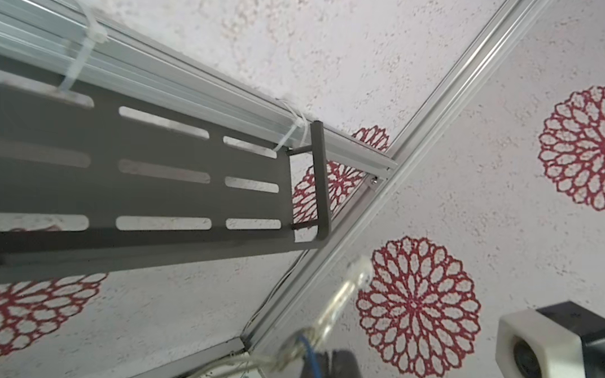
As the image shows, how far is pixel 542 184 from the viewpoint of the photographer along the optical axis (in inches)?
20.80

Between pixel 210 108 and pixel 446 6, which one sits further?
pixel 446 6

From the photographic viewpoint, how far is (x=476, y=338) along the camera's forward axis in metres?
0.57

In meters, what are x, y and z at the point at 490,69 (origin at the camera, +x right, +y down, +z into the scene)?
(0.298, -0.179, 0.564)

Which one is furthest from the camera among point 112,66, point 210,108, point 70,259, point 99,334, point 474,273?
point 474,273

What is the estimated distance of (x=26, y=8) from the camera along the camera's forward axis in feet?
0.61

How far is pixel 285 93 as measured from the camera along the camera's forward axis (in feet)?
1.24

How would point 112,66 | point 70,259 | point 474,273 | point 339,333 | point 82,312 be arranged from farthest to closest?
point 339,333
point 474,273
point 82,312
point 112,66
point 70,259

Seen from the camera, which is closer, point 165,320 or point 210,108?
point 210,108

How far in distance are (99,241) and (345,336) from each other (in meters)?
0.56

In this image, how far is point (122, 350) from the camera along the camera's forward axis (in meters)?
0.53

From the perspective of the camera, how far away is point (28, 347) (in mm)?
419

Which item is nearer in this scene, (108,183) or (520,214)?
(108,183)

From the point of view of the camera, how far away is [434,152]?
0.62 meters

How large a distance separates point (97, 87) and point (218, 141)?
3.88 inches

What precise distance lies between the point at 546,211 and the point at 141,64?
0.55m

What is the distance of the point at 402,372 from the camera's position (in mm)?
638

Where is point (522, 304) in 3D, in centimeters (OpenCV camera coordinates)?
(32.2, 15.7, 53.8)

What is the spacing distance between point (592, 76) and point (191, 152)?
1.812 feet

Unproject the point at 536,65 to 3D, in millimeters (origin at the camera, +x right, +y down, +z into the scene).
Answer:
(358, -177, 534)

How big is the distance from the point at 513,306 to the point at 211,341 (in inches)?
19.63

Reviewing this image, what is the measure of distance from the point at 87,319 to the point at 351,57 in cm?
38.8

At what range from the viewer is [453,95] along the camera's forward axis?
578 mm
